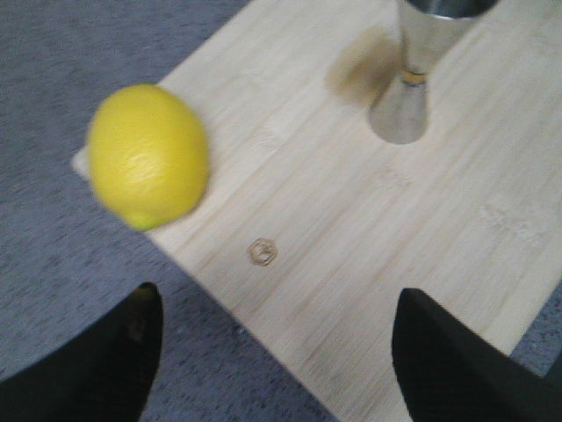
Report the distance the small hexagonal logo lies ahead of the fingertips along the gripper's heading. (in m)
0.135m

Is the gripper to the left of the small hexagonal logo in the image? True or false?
False

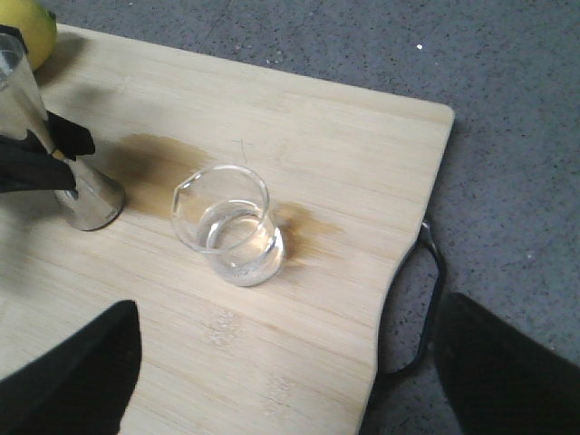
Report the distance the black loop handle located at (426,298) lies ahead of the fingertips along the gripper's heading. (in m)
0.122m

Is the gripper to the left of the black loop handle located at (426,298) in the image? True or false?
True

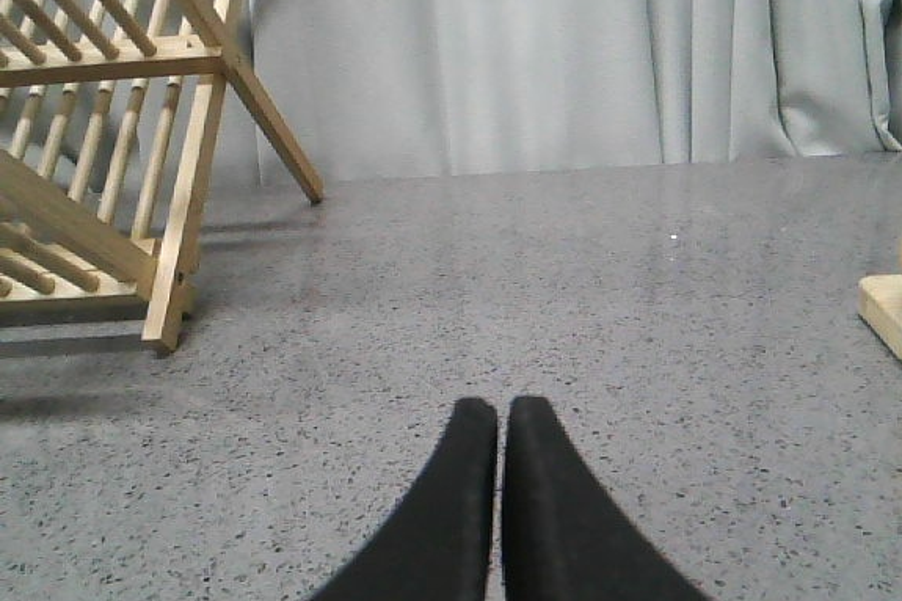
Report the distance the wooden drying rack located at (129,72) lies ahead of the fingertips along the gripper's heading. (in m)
0.377m

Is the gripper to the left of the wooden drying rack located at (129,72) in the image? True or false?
False

